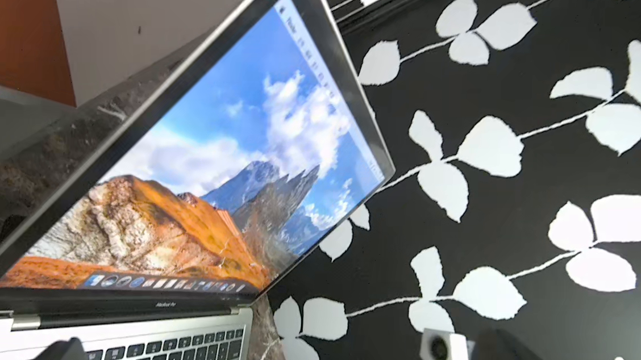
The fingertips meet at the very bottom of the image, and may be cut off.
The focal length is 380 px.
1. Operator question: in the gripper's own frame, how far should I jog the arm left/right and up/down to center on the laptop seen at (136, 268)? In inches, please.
3.1 in to the left and 3.1 in down.
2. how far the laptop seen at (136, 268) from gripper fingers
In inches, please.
6.2 in.
